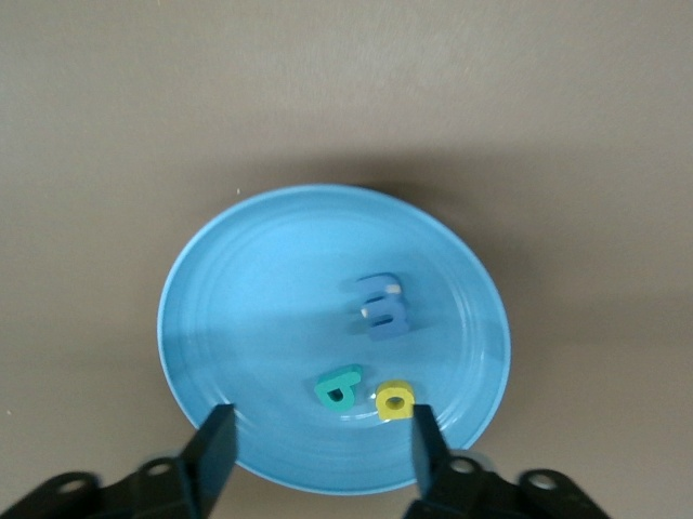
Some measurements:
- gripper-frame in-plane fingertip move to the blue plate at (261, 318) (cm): left 4 and up 2
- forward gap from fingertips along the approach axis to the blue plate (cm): 9
